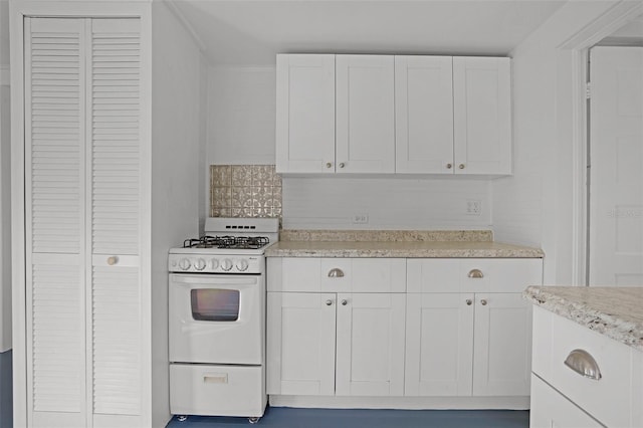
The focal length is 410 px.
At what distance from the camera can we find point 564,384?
3.18 feet

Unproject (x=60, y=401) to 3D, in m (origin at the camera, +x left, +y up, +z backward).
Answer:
(1.41, -1.01, -2.23)

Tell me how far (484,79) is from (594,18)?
2.82 ft

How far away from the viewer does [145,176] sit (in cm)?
216

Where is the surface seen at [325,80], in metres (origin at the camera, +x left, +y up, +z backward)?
(-0.02, 0.92, -2.86)

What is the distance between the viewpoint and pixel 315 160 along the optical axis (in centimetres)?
287

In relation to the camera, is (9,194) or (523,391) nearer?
(523,391)

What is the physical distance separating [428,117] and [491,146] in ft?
1.60

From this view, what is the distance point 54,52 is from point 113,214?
90 cm

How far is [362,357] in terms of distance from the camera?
2500 millimetres

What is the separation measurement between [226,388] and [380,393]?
3.01 ft

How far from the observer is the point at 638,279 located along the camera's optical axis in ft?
7.57

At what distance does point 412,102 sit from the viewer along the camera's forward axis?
2871mm

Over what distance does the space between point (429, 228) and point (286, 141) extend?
1.32 m

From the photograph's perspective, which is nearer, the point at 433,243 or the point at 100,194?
the point at 100,194

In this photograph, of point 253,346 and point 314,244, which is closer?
point 253,346

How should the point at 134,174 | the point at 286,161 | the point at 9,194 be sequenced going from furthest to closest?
the point at 9,194 > the point at 286,161 > the point at 134,174

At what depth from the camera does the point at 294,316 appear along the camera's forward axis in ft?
8.14

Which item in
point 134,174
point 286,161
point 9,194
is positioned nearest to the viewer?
point 134,174

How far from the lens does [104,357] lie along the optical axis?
86.8 inches

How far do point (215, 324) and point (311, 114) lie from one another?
4.96 feet

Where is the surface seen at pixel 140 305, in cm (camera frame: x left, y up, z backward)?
(96, -49, -218)

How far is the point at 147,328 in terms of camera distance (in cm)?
218
